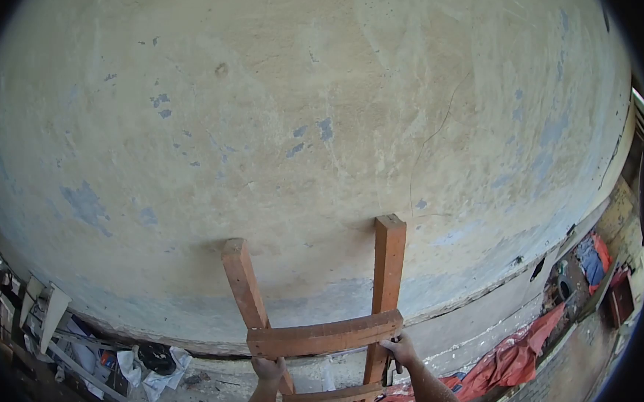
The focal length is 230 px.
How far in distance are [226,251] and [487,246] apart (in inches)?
34.88

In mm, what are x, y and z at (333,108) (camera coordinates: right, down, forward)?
(16, -118, 275)

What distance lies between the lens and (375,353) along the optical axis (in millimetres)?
494

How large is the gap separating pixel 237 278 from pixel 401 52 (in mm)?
432

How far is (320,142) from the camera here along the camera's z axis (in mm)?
307

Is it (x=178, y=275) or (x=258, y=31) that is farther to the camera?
(x=178, y=275)

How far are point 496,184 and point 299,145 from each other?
1.574ft

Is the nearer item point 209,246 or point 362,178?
point 362,178

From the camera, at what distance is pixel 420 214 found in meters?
0.445

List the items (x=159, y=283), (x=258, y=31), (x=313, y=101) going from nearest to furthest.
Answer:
(x=258, y=31)
(x=313, y=101)
(x=159, y=283)

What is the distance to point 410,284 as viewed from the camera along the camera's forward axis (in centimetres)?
75.9

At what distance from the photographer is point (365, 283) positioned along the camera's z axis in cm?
65.5

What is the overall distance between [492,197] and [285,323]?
913 millimetres

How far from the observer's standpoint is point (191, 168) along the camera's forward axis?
0.296 metres

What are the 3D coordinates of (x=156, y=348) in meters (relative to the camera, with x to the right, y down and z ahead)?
(-1.326, 1.225, 1.178)

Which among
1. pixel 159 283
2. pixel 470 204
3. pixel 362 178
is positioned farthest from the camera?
pixel 159 283

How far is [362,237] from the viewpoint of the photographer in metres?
0.471

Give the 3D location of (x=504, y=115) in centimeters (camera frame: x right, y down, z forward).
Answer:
(35.9, -16.2, 31.1)

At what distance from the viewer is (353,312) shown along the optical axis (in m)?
0.873

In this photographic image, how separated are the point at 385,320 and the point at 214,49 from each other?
1.795 ft

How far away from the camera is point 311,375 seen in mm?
1225

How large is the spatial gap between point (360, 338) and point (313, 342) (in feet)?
0.327
